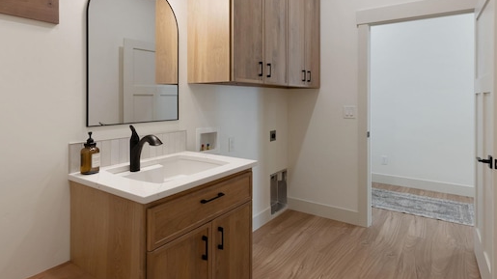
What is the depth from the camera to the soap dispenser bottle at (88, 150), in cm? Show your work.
Edge pixels: (90, 131), (90, 174)
Physical size parallel to the image plane ≈ 21.1 cm
Size in the image = 174 − 131 = 43 px
Focal length ≈ 280 px
Distance from the camera = focal length × physical size / size in the image = 280 × 21.1 / 43 = 137.4 cm
